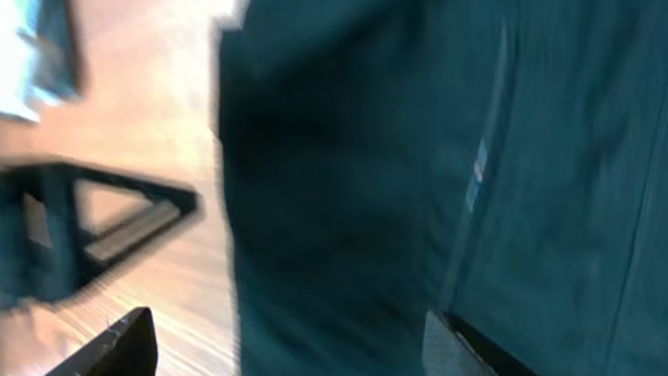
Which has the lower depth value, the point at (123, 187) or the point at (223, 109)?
point at (123, 187)
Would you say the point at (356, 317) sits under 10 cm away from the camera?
no
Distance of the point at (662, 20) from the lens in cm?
17.8
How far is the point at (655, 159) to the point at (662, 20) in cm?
5.2
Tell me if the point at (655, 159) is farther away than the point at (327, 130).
no
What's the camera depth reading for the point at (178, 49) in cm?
36.8
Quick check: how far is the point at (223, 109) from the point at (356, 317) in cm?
17.0
